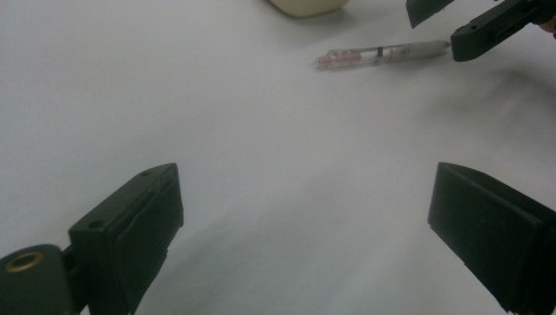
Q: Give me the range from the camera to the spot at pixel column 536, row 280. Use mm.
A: approx. 61 mm
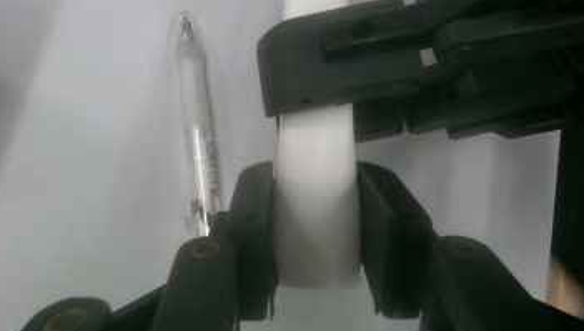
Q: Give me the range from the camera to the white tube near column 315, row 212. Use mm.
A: approx. 86 mm
